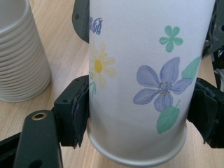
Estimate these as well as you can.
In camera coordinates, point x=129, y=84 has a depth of 6.4 centimeters.
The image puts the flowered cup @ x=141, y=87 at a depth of 6.4 centimeters.
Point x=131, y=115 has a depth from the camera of 7.0 centimeters.
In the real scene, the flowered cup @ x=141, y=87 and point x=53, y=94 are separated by 16.2 centimeters, point to point.
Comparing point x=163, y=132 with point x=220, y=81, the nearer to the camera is point x=163, y=132.
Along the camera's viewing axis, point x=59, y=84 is 20.8 centimeters out.
